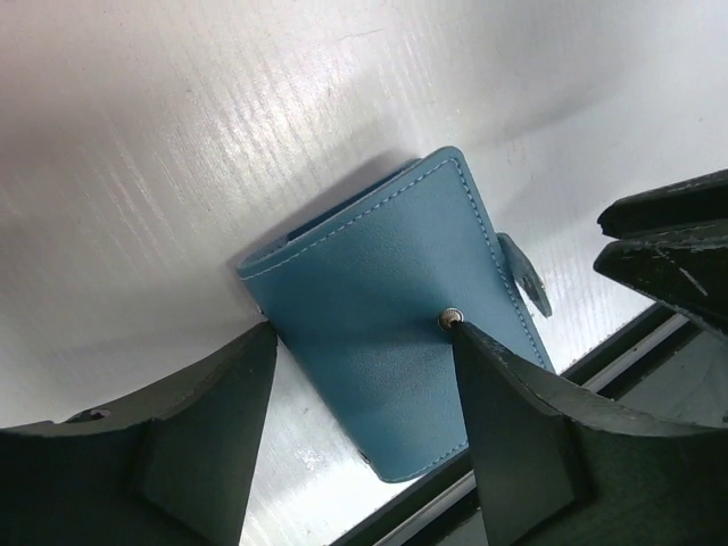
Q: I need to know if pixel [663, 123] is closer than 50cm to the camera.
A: Yep
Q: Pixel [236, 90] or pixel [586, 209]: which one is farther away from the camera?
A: It's pixel [586, 209].
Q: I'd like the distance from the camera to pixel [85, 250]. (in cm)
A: 12.9cm.
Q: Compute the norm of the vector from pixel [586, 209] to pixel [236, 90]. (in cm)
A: About 16.5cm, straight-line.
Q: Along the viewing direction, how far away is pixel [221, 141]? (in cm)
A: 13.6cm from the camera.
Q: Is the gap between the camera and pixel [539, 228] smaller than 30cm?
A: Yep
